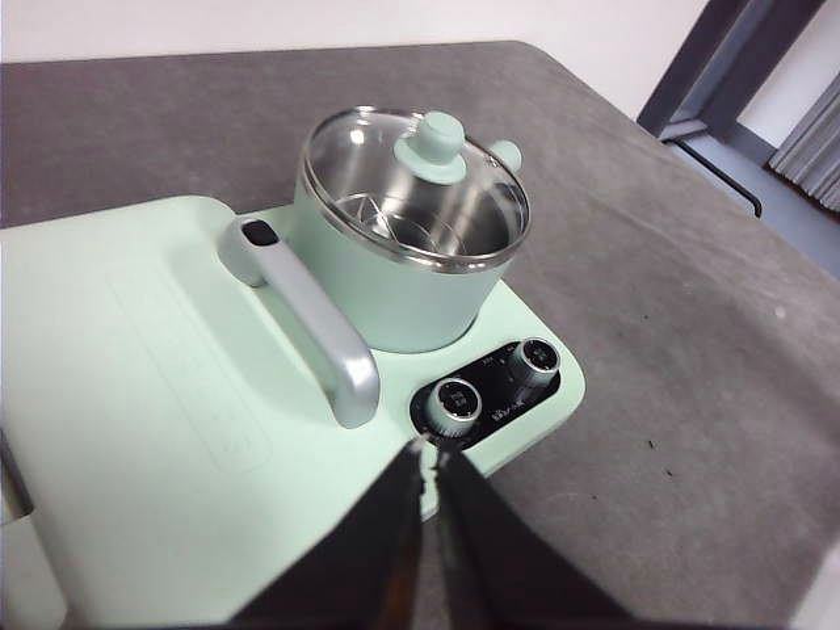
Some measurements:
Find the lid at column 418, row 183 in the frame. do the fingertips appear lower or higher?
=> In the frame, the fingertips appear lower than the lid at column 418, row 183.
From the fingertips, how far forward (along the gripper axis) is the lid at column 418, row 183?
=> Around 30.9 cm forward.
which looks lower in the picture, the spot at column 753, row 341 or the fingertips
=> The fingertips are lower in the picture.
